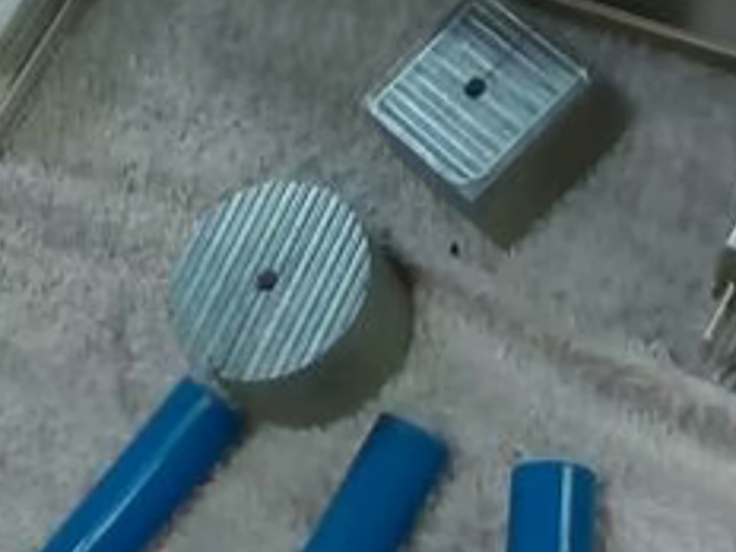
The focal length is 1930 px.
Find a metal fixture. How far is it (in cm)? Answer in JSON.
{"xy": [499, 118], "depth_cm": 42.2}
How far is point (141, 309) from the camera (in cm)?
47.3
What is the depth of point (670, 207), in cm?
42.9
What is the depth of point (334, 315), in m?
0.418
